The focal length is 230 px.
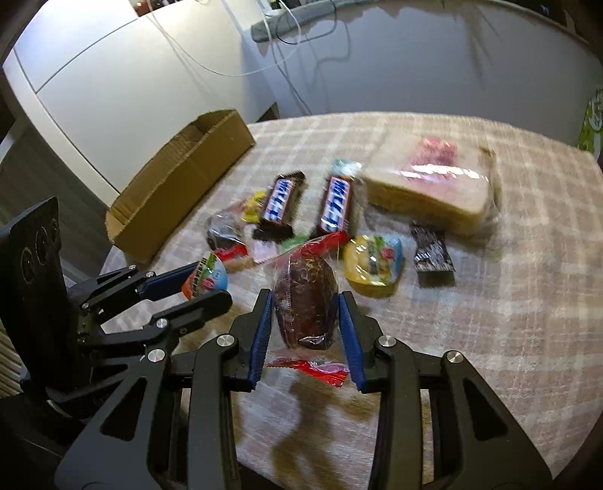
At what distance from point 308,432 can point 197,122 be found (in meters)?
0.49

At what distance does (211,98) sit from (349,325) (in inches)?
26.96

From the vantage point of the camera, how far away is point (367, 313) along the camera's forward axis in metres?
0.15

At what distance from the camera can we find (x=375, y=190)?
0.571 ft

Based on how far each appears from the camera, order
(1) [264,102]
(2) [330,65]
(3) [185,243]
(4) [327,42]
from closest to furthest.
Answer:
(3) [185,243], (4) [327,42], (2) [330,65], (1) [264,102]

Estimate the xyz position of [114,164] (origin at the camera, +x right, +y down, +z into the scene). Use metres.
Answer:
(-0.405, -0.159, 0.358)

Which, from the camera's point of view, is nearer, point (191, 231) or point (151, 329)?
point (151, 329)

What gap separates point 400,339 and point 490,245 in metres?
0.10

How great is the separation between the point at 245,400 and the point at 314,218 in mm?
165

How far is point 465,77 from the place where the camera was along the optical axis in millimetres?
402

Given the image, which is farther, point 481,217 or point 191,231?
point 191,231

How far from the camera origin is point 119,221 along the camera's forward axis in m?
0.33

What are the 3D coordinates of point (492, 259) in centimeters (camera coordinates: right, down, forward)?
(14.0, 1.5, 12.9)

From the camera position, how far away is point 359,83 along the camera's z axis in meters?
0.59

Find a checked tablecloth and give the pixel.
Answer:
(509,302)

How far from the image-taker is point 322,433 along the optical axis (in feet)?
0.36

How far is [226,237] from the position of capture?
0.20 meters

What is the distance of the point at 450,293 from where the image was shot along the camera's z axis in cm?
13.1
